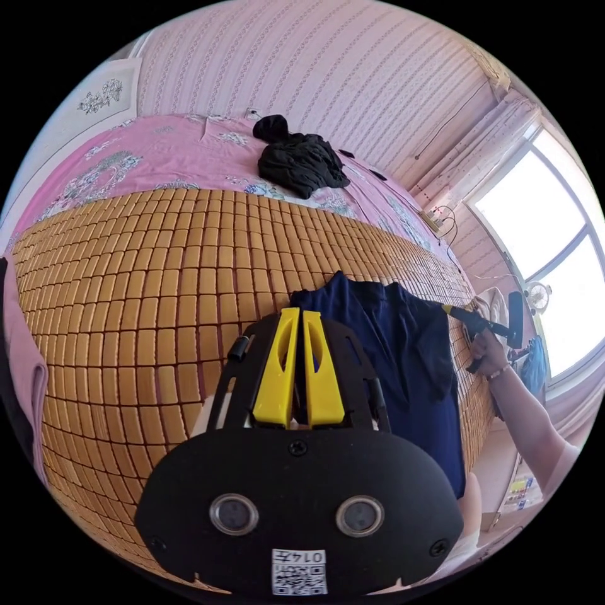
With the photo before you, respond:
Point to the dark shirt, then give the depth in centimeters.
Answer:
(403, 353), 27.8 centimeters

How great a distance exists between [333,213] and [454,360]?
536mm

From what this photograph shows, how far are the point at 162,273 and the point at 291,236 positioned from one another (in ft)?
0.722

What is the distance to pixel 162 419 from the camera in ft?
0.389

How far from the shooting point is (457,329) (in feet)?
1.562

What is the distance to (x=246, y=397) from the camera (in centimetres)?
6.5

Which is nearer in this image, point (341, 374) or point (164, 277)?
point (341, 374)

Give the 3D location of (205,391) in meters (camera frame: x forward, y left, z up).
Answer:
(0.151, 0.101, -0.083)

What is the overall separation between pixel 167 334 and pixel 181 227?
0.558ft

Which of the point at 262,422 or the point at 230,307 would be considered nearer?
the point at 262,422

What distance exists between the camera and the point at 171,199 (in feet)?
0.752

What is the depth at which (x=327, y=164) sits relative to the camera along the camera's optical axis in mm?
468

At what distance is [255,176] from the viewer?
360 mm

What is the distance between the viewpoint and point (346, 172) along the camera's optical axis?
682 millimetres

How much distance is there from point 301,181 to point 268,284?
1.000ft

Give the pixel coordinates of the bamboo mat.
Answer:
(138, 302)

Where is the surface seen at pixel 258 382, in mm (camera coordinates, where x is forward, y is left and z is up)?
(71, 20, -32)

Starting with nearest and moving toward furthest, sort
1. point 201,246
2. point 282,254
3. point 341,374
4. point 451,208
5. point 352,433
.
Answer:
point 352,433 → point 341,374 → point 201,246 → point 282,254 → point 451,208

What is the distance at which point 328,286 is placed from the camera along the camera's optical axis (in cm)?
28.0
